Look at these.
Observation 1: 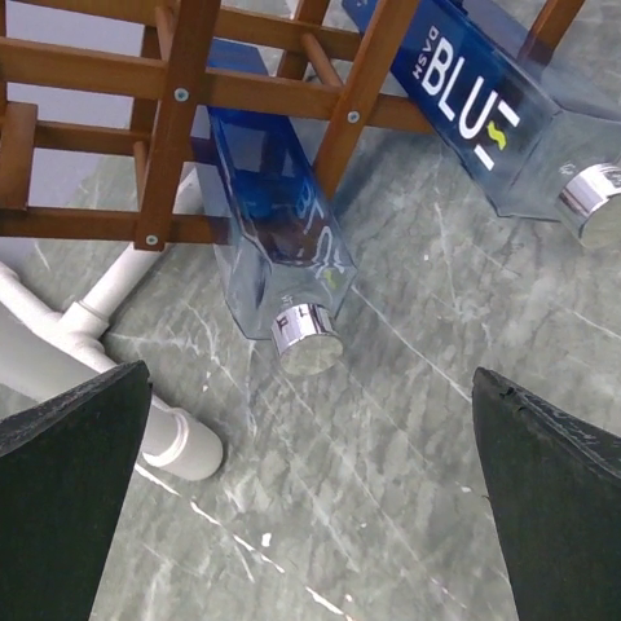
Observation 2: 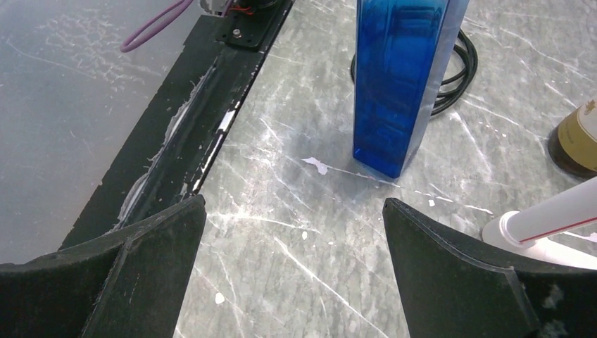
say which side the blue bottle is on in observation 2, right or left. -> right
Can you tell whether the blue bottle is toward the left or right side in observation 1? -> right
